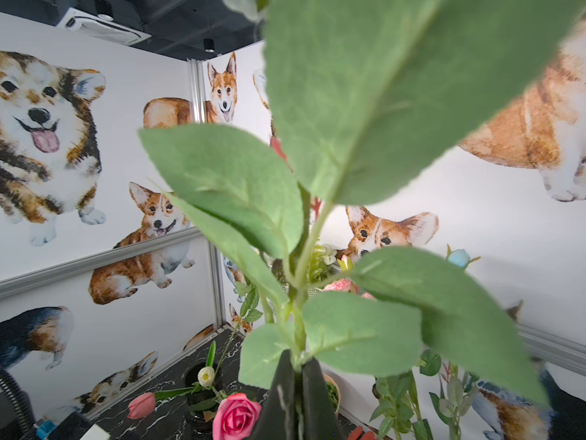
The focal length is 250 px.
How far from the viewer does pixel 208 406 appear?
1.932 ft

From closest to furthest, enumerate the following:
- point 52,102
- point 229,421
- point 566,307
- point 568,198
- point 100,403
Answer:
point 229,421 → point 568,198 → point 566,307 → point 52,102 → point 100,403

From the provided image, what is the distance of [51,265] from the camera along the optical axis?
0.651 meters

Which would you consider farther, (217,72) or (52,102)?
(217,72)

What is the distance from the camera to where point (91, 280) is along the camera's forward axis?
71.9 centimetres

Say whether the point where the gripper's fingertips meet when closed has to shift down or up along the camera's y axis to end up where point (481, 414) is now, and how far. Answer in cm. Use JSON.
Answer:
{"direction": "down", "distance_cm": 32.7}

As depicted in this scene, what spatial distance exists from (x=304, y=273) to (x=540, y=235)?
19.66 inches

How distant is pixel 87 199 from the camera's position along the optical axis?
0.687 metres

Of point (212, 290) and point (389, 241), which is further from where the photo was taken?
point (212, 290)

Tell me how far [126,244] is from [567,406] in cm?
107.6

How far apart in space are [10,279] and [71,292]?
12.0 centimetres

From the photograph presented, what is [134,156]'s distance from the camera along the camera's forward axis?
757mm

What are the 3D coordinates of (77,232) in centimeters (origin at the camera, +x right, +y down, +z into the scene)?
(-57.6, 3.1, 68.2)

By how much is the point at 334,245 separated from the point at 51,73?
78.1 cm

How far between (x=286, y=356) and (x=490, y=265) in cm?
50.7

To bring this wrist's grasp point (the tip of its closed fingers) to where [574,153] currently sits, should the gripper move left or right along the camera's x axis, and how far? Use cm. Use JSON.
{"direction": "right", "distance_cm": 40.5}

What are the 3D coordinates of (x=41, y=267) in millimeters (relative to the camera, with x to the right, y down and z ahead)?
(-629, 111, 639)

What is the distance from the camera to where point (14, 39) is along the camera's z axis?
55.2 centimetres

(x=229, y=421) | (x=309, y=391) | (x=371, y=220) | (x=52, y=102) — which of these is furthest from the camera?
(x=52, y=102)

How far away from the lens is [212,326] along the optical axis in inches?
41.64

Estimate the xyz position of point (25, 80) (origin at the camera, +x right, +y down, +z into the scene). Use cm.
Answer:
(-59.4, -29.0, 57.2)

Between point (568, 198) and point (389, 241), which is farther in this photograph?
point (389, 241)

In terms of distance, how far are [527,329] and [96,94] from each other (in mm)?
1073

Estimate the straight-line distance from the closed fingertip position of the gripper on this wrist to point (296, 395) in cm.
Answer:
2.4

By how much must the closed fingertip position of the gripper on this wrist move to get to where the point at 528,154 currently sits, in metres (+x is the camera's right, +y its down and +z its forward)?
(0.368, -0.148, 0.280)

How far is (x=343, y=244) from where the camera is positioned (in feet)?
2.074

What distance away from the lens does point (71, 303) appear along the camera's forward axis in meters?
0.694
